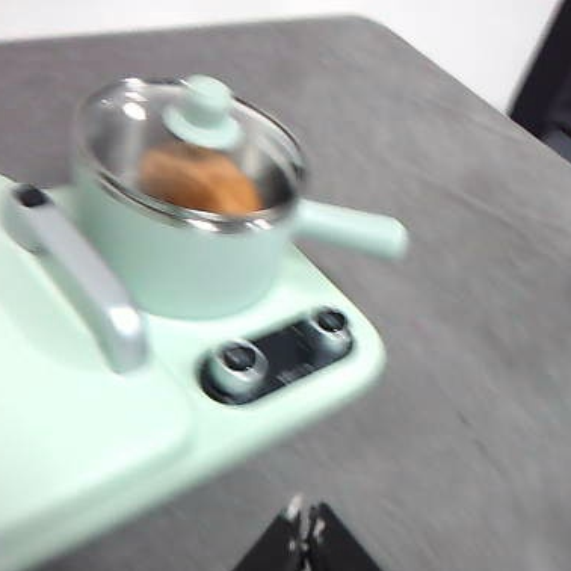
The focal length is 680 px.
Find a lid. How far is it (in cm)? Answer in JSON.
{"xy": [179, 147], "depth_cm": 44.6}
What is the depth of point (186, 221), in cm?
41.3
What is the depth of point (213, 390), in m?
0.437
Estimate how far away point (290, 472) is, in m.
0.490
